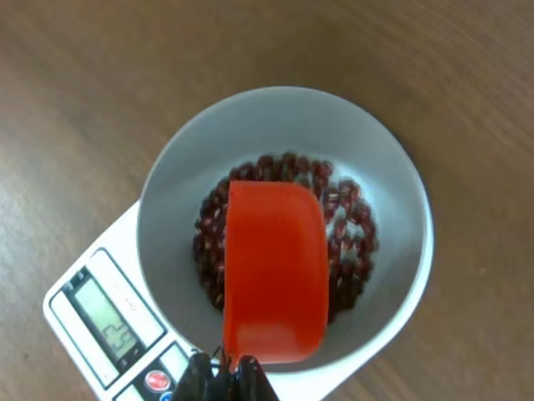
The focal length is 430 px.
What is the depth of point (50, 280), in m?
0.29
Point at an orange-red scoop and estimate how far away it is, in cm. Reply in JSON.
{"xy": [277, 247], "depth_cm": 10.8}
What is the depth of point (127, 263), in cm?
25.4
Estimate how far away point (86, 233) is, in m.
0.29
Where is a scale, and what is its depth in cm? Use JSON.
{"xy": [128, 352], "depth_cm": 24.8}
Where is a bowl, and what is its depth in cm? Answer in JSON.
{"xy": [277, 119], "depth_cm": 20.0}
